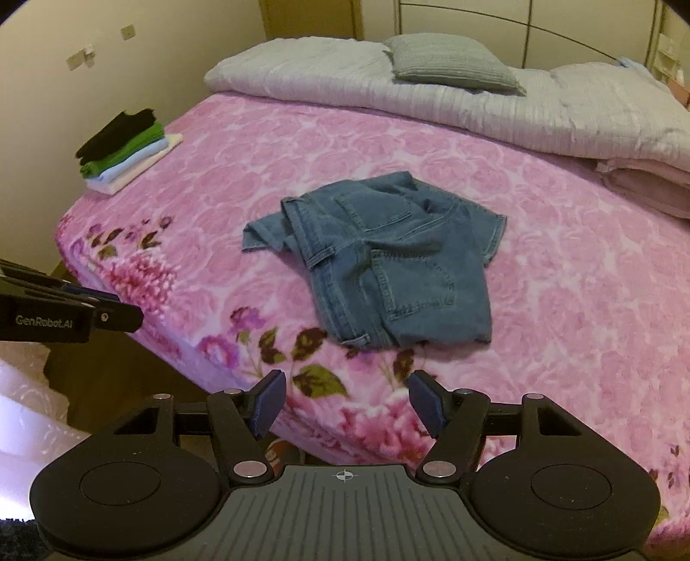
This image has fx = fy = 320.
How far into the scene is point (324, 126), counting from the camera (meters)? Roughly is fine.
Looks like 0.89 m.
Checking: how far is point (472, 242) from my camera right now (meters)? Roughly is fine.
Close to 0.53 m.
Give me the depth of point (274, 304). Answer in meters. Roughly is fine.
Around 0.53 m.
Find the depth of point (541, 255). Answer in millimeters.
Somewhere near 549 mm.
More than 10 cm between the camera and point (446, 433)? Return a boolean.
False
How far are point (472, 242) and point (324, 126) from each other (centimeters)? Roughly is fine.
It's about 63 cm.
